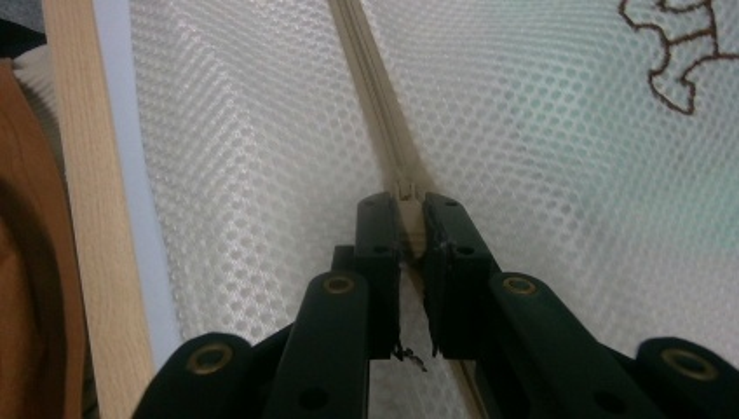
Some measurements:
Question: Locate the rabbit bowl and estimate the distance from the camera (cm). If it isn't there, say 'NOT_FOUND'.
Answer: NOT_FOUND

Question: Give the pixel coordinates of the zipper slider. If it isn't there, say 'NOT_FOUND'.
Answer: x=408, y=189

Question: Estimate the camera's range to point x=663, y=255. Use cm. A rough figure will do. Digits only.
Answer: 13

